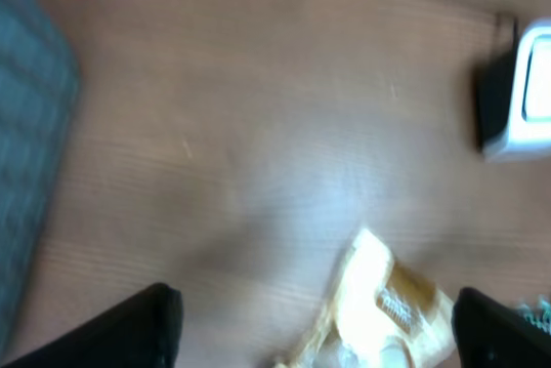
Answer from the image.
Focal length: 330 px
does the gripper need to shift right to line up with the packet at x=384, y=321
yes
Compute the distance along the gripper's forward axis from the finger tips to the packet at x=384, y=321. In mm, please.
about 175 mm
